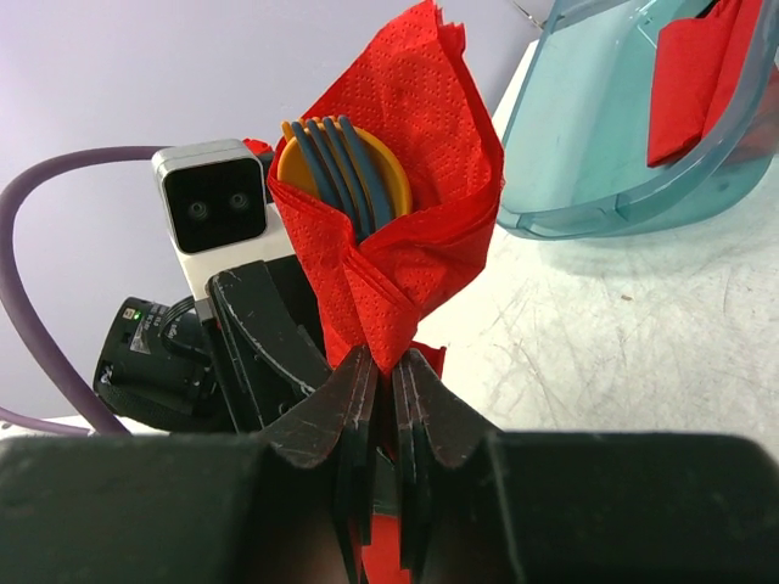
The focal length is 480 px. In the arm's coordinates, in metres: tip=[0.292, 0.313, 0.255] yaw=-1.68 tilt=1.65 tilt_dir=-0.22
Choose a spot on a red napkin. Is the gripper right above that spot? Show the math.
Red napkin: at (701, 51)
Spot straight below the gripper: (377, 350)
Gap right in the picture ~ 0.150 m
Gap up in the picture ~ 0.344 m
Picture right, in the arm's axes = (cos(yaw), sin(yaw)) = (cos(-1.68), sin(-1.68)) = (-0.109, -0.994)
Picture up, in the arm's axes = (-sin(yaw), cos(yaw)) = (0.994, -0.109)
Move = gap right * picture right + gap up * picture up = 0.150 * (-0.109, -0.994) + 0.344 * (0.994, -0.109) = (0.326, -0.187) m
Target = tip + move = (0.292, 0.313) + (0.326, -0.187) = (0.618, 0.126) m
Length of the move = sqrt(0.326**2 + (-0.187)**2) = 0.376 m
Lined up (within 0.02 m)? 0.376 >= 0.02, so no
